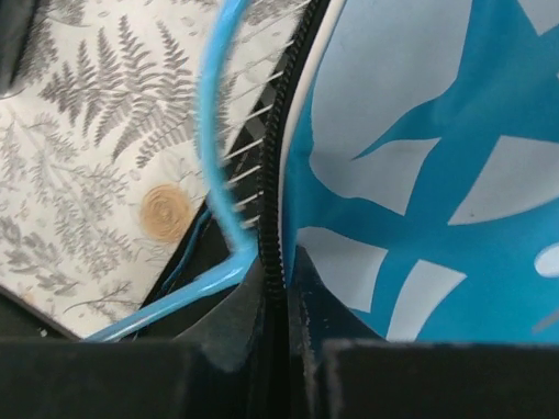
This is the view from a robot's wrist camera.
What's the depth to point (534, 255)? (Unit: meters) It's 0.241 m away.
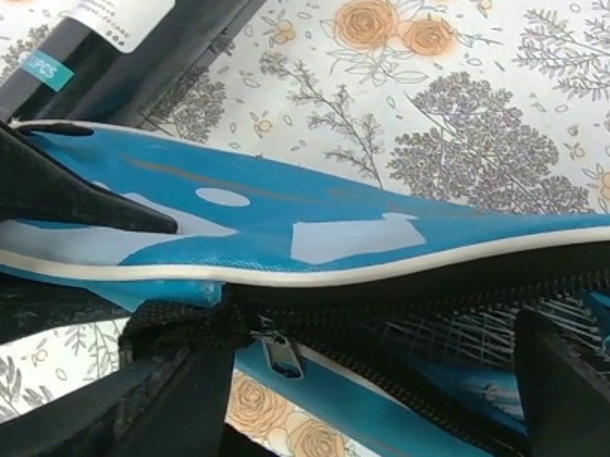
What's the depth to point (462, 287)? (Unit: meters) It's 0.118 m away.
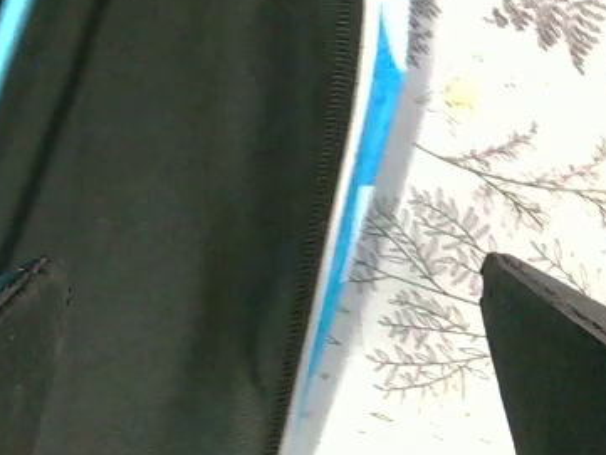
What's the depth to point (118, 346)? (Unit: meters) It's 0.248 m away.
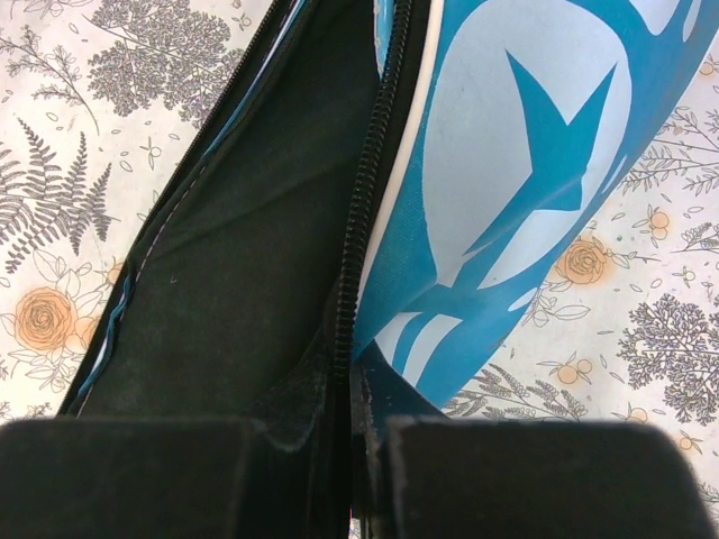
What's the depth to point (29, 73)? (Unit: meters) It's 0.306 m away.
